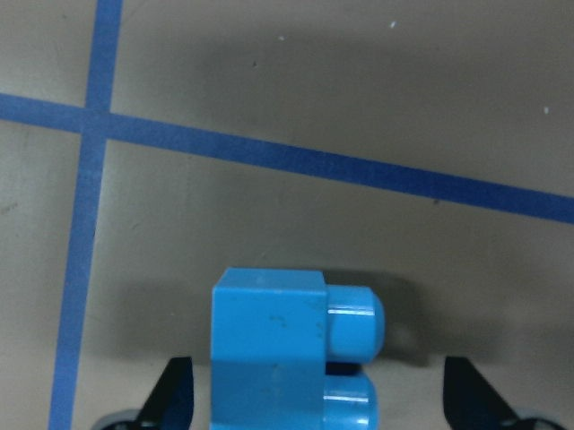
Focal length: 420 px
- How much distance separates the camera from the point at (558,47)?
- It's roughly 15.3 cm from the lens.
- 8 cm: is the point at (537,20) farther than that from the camera?
- Yes
- Roughly how far is the point at (136,66) from the point at (491,171) in the actual scene?
- Straight line: 14.1 cm.
- How far from the camera would you say the point at (400,21) is?
- That's 15.4 cm.
- What's the distance from my viewpoint to the point at (136,66)?
- I'd say 15.8 cm.
